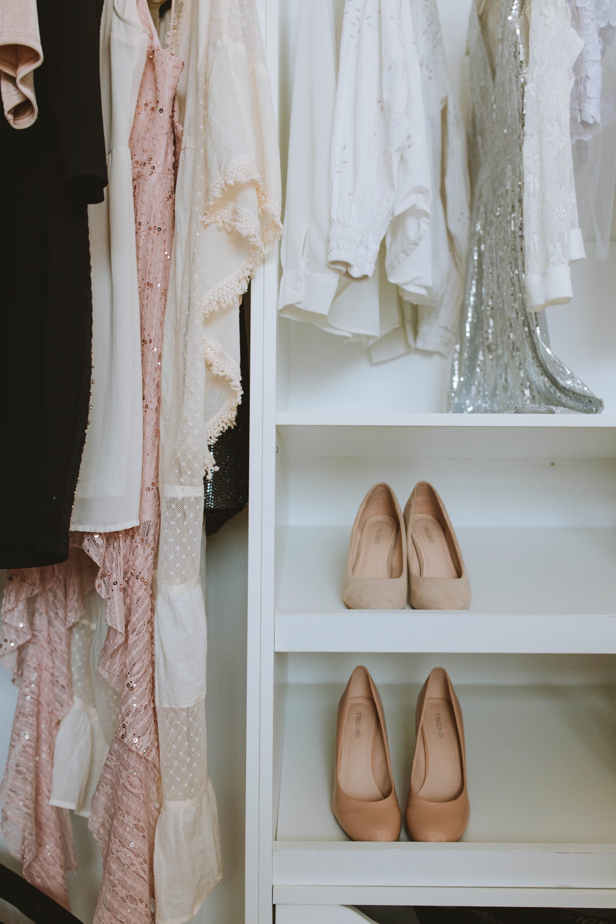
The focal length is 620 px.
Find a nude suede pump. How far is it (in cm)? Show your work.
Pixel: (365, 766)
Endpoints: (355, 668), (370, 840)
Span in pixels = √((370 - 355)² + (840 - 668)²) = 173 px
Physical span ≈ 23.2 cm
Distance = focal length × physical span / span in pixels = 620 × 23.2 / 173 = 83.1 cm
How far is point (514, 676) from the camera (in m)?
1.13
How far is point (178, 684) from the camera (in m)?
0.70
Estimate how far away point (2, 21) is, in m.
0.55
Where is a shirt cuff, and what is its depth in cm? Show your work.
Pixel: (308, 290)
Endpoints: (280, 292), (337, 288)
Span in pixels = √((337 - 280)² + (292 - 288)²) = 57 px
Physical span ≈ 7.2 cm
Distance = focal length × physical span / span in pixels = 620 × 7.2 / 57 = 78.3 cm
